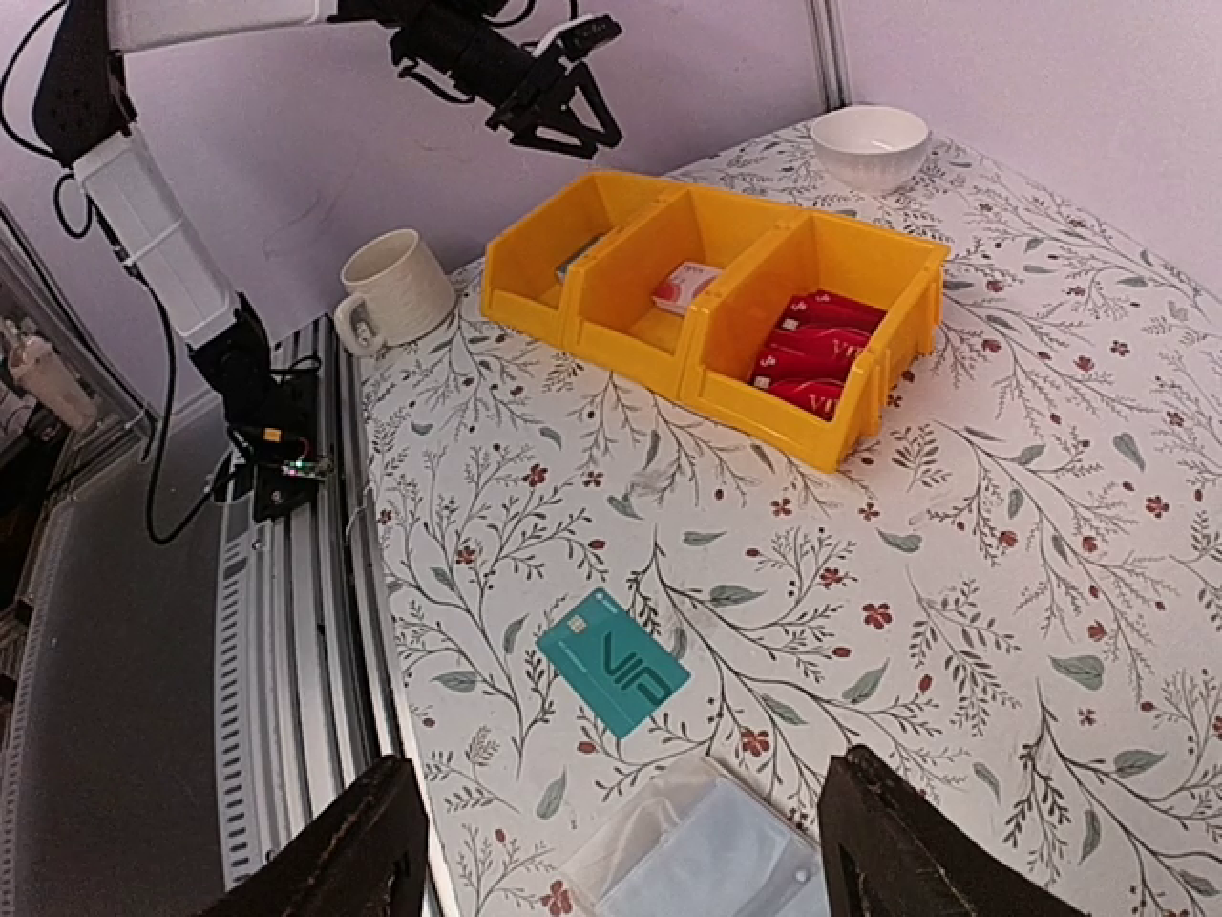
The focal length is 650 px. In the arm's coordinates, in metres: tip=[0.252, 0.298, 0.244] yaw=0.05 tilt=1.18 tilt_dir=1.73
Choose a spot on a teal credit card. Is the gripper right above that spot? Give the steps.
Teal credit card: pixel (600, 650)
Going straight down, the gripper lands at: (755, 876)
Error right in the image ≈ -0.077 m
Error up in the image ≈ 0.137 m
Image right, in the arm's axes = (cos(yaw), sin(yaw)) = (cos(0.05), sin(0.05)) = (0.999, 0.050)
Image up, in the arm's axes = (-sin(yaw), cos(yaw)) = (-0.050, 0.999)
Move = error right × image right + error up × image up = -0.077 × (0.999, 0.050) + 0.137 × (-0.050, 0.999) = (-0.084, 0.133) m
Target = tip + move = (0.252, 0.298) + (-0.084, 0.133) = (0.168, 0.431) m
Length of the move = √((-0.084)² + 0.133²) = 0.157 m
Lined up (within 0.02 m)? 0.157 ≥ 0.02, so no
